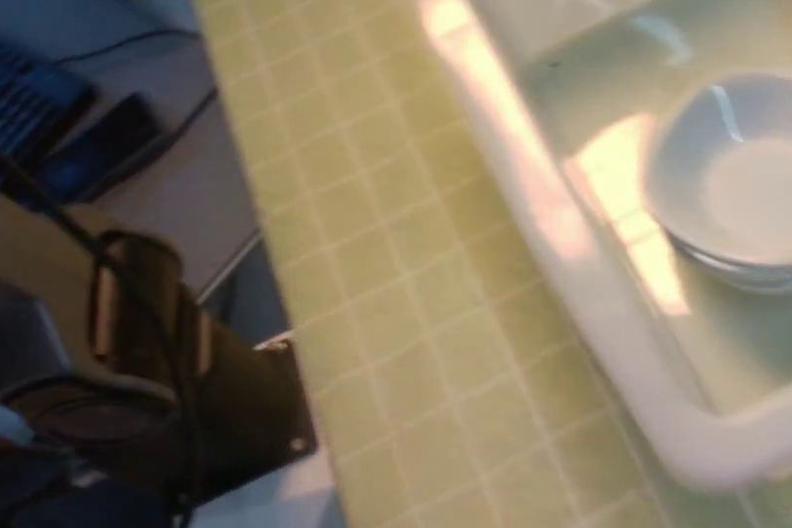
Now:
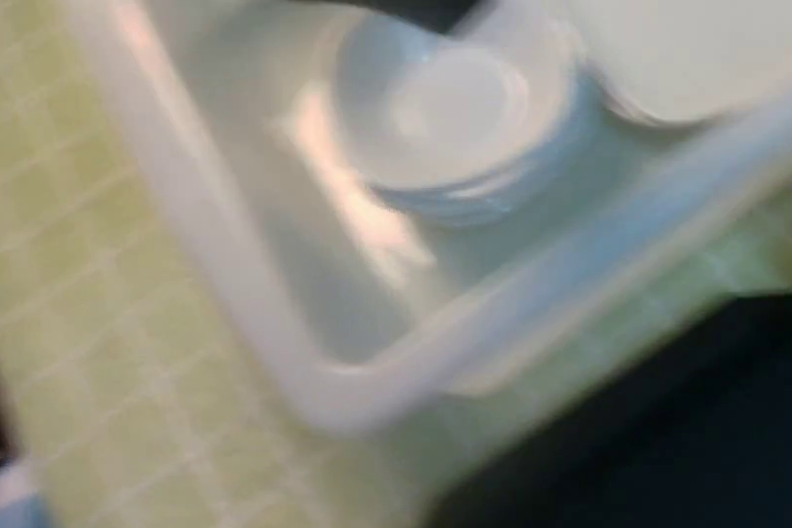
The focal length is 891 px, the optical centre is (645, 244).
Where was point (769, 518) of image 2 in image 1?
out of view
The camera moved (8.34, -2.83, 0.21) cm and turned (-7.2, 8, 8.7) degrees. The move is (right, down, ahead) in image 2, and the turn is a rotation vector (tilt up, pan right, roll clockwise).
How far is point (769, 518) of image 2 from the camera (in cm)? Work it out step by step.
In image 1: out of view, so can't triangulate
Estimated depth: about 42.0 cm
